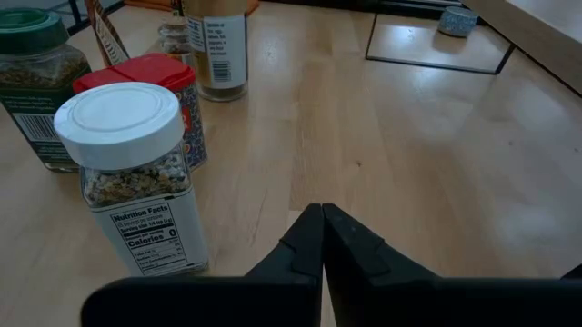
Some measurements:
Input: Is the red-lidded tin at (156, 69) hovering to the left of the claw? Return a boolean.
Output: true
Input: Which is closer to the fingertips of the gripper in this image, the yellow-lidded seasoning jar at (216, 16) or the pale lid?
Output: pale lid
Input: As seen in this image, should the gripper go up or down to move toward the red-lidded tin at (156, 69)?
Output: up
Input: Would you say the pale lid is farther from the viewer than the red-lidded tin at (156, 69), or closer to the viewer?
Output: closer
